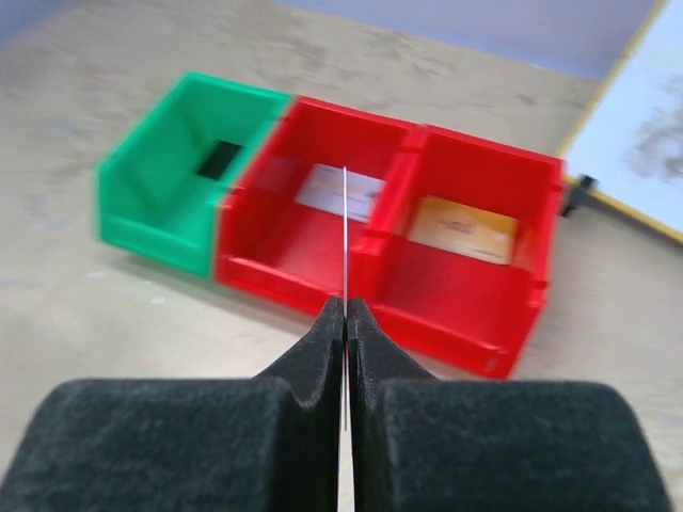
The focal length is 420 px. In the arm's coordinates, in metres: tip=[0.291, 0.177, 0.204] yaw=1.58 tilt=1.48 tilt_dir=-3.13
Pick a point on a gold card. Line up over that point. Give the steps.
Gold card: pixel (451, 226)
Where the gripper would land: (361, 426)
Error right in the image ≈ 0.089 m
Error up in the image ≈ 0.174 m
Image right, in the arm's axes = (cos(yaw), sin(yaw)) = (cos(1.58), sin(1.58)) = (-0.009, 1.000)
Image up, in the arm's axes = (-sin(yaw), cos(yaw)) = (-1.000, -0.009)
Move = error right * image right + error up * image up = 0.089 * (-0.009, 1.000) + 0.174 * (-1.000, -0.009) = (-0.175, 0.087) m
Target = tip + move = (0.291, 0.177) + (-0.175, 0.087) = (0.116, 0.264) m
Distance to move = sqrt((-0.175)^2 + 0.087^2) = 0.195 m
Lined up before moving (within 0.02 m)? 0.195 >= 0.02, so no
